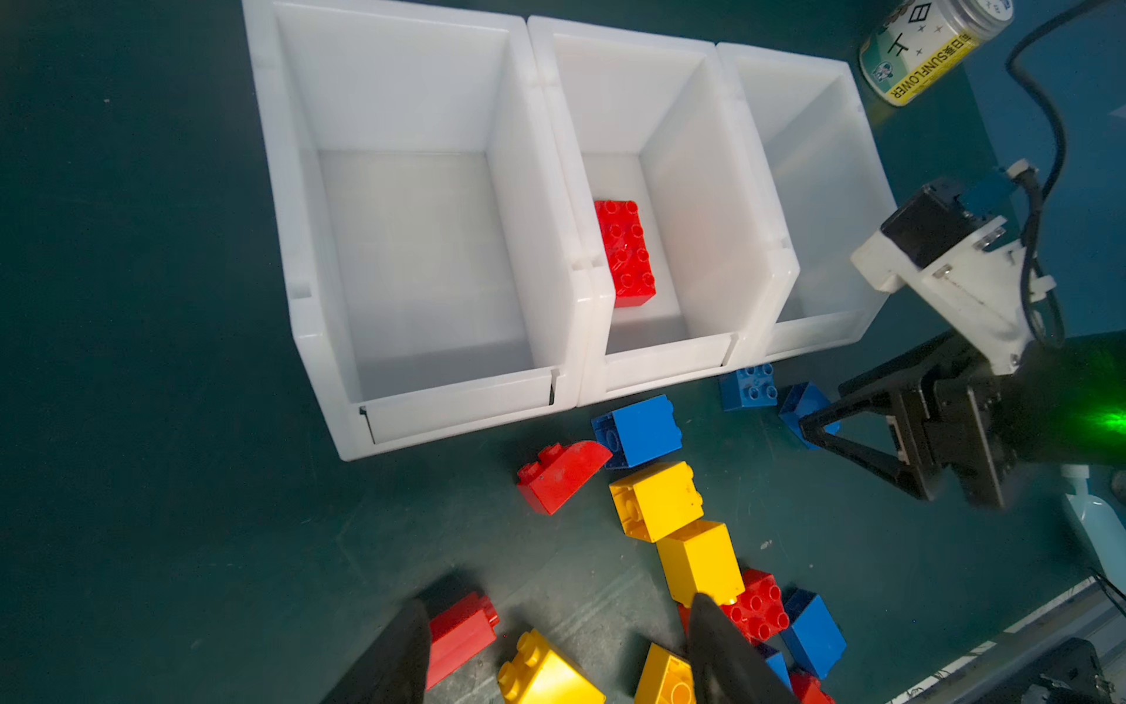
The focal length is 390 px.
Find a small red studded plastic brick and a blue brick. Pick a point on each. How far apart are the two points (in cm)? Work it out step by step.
Small red studded plastic brick: at (623, 236), depth ≈ 25.6 cm
Blue brick: at (639, 433), depth ≈ 22.6 cm
Gap across the image ≈ 11.6 cm
Depth gap = 25.6 - 22.6 = 3.0 cm
Distance = sqrt(gap across the image^2 + depth gap^2) = sqrt(11.6^2 + 3.0^2) = 12.0 cm
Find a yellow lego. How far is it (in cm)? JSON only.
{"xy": [658, 502], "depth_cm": 22.3}
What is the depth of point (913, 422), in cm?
20.5
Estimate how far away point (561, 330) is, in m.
0.192
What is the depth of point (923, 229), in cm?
19.3
